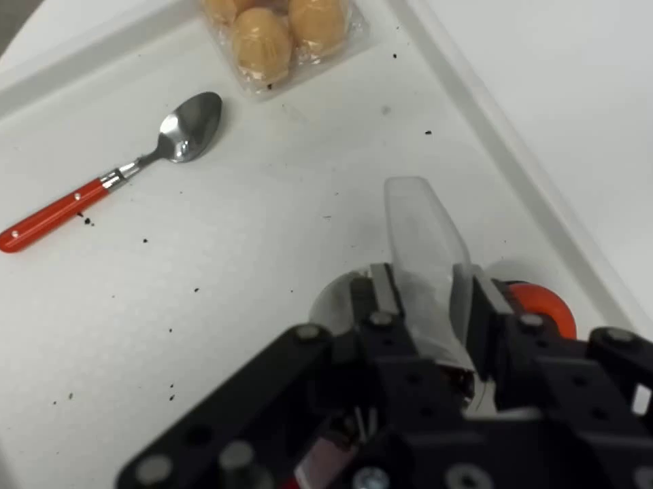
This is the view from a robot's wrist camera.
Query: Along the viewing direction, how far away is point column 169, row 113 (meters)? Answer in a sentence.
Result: The camera sees point column 169, row 113 at a depth of 0.386 meters.
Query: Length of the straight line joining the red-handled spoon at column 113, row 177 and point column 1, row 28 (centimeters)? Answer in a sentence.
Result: The real-world distance between the red-handled spoon at column 113, row 177 and point column 1, row 28 is approximately 119.1 centimeters.
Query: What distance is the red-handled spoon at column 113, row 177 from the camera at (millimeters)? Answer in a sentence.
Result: The distance from the camera to the red-handled spoon at column 113, row 177 is 374 millimeters.
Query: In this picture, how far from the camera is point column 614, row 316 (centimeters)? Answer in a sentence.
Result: Measured from the camera, point column 614, row 316 is 35.6 centimeters away.
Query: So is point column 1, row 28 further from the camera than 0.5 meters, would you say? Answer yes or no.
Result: Yes.
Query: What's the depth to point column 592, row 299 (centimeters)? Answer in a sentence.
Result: The depth of point column 592, row 299 is 36.3 centimeters.
